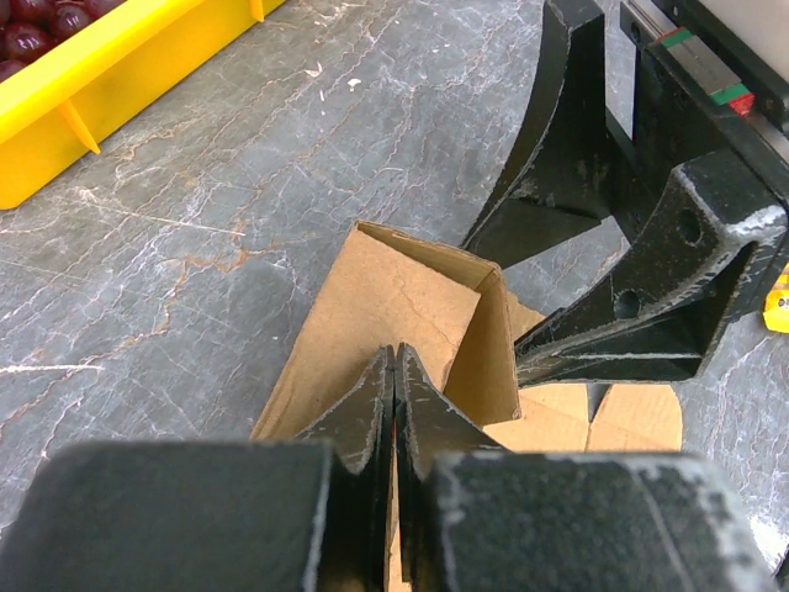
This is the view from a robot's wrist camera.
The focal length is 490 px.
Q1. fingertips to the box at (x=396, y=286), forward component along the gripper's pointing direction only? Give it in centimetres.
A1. 2.3 cm.

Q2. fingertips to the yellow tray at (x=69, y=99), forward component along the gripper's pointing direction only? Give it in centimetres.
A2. 11.9 cm.

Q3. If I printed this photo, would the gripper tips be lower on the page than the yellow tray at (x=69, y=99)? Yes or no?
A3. Yes.

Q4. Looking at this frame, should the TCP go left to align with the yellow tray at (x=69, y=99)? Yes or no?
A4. Yes.

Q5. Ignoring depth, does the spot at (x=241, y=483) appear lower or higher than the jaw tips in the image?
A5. Lower.

